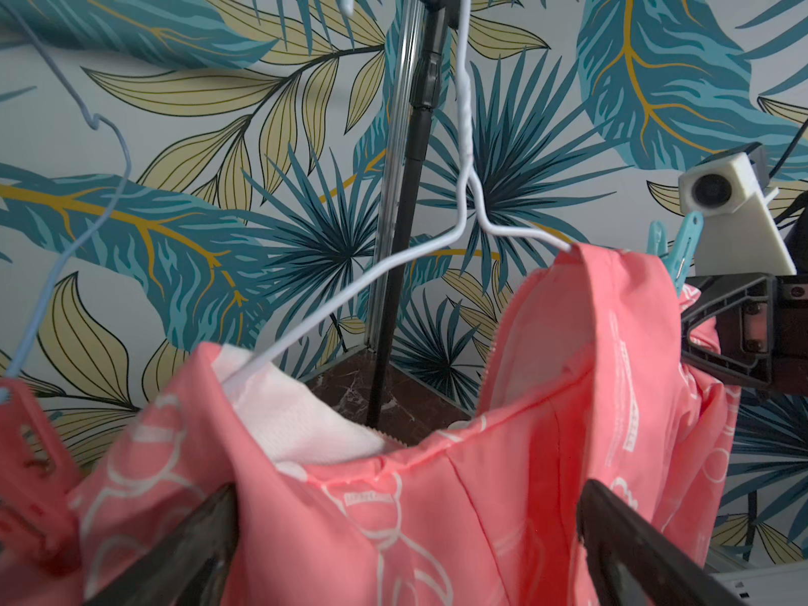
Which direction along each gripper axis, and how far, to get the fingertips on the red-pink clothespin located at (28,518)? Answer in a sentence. The arm brings its fingertips to the red-pink clothespin located at (28,518) by translating the gripper 10.9 cm left, 0.7 cm down and 0.2 cm back.
